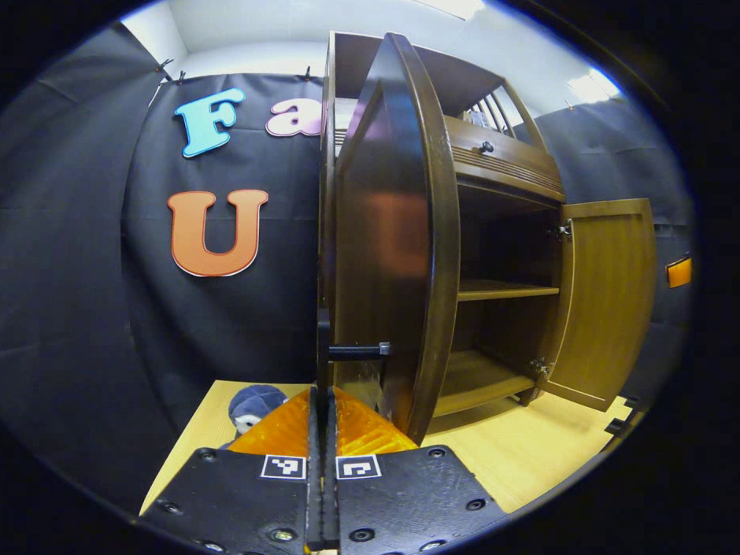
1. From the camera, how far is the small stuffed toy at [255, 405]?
10.6 in
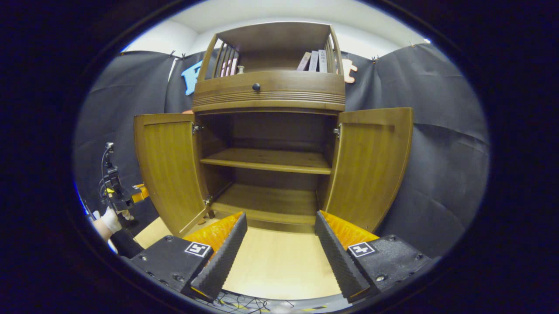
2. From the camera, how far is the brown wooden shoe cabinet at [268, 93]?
15.5 in
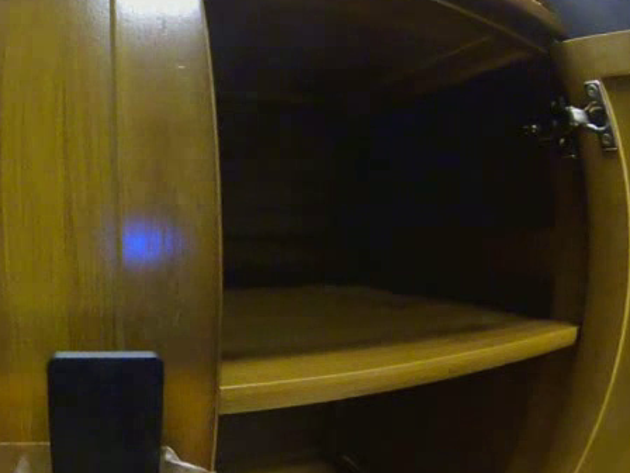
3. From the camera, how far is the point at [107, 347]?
4.7 in
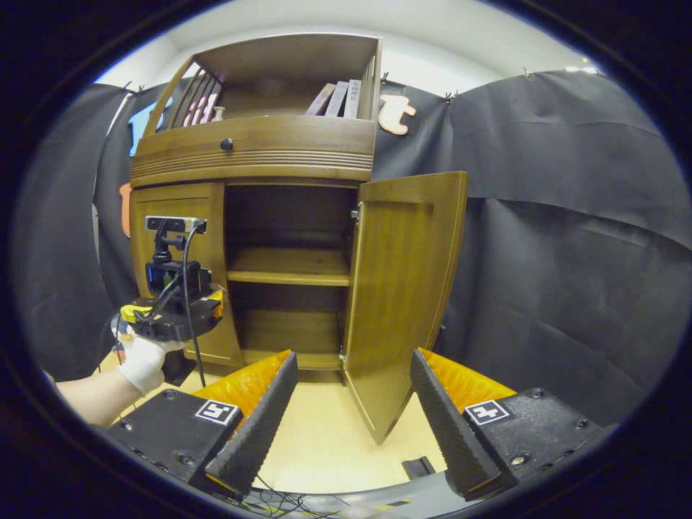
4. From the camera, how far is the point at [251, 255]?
24.3 in
